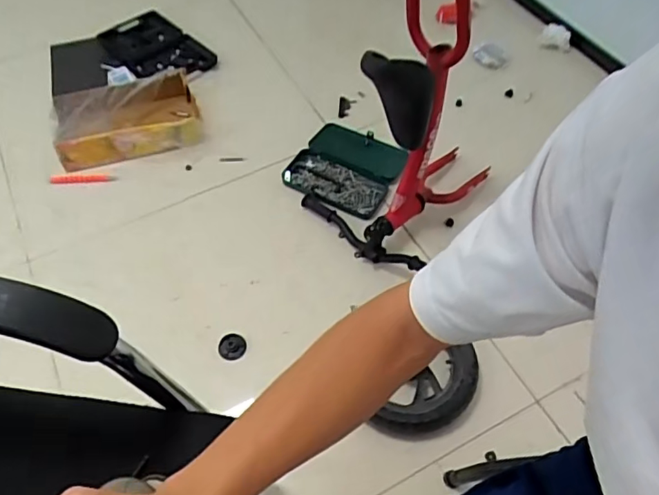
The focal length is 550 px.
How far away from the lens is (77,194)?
1333 millimetres

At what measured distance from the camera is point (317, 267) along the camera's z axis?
123.0 centimetres

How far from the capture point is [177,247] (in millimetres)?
1235

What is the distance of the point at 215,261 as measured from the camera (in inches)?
48.06

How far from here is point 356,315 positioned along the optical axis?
0.439 meters

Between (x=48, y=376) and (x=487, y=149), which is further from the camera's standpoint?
(x=487, y=149)

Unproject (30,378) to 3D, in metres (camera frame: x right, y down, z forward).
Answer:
(-0.336, 0.147, 0.620)

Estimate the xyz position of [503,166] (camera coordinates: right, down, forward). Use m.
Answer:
(0.452, -0.209, 1.435)

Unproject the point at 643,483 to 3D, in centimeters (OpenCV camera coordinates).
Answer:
(19.8, 14.9, 34.8)

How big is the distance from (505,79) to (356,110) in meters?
0.454

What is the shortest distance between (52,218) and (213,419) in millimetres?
926

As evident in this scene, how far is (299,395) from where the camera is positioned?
41.1cm

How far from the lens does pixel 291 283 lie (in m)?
1.215

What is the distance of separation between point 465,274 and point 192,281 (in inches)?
35.54

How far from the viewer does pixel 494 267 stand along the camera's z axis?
35.4cm

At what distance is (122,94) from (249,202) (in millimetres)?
436

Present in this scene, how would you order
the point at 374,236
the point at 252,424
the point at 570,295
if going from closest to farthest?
1. the point at 570,295
2. the point at 252,424
3. the point at 374,236

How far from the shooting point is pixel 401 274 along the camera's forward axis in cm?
117.1

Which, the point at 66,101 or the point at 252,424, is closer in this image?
the point at 252,424

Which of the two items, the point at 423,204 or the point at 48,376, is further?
the point at 423,204

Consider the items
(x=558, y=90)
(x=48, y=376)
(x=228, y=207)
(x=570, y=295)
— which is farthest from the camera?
(x=558, y=90)

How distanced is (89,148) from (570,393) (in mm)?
1190

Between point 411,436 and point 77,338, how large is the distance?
686 millimetres
